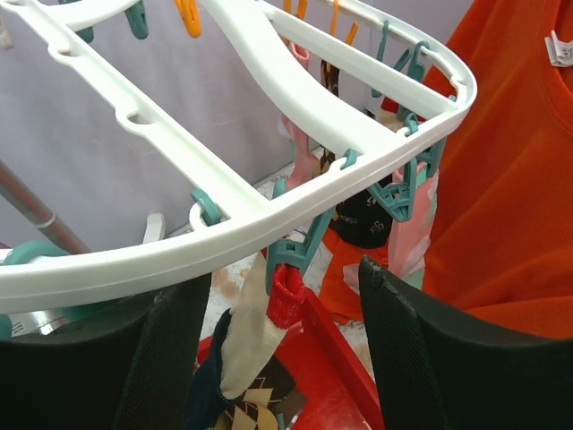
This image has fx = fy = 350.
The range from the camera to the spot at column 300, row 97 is seventeen centimetres.
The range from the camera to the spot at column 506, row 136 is thirty-six centimetres.
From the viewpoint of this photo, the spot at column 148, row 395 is eight centimetres away.
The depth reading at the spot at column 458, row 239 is forty-three centimetres.
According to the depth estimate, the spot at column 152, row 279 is nine centimetres from the camera.
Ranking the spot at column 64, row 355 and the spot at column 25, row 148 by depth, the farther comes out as the spot at column 25, row 148.
